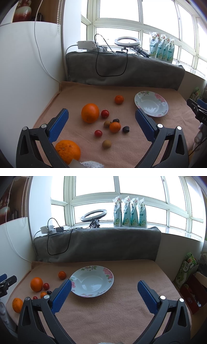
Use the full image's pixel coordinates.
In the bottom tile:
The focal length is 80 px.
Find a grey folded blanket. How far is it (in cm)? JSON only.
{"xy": [97, 243], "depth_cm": 38.4}
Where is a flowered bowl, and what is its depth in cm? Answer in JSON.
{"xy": [108, 277], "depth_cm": 31.1}
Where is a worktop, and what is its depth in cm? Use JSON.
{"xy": [116, 311], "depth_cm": 19.4}
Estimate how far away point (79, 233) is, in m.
0.371
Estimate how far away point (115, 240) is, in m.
0.379
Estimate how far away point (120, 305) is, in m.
0.214
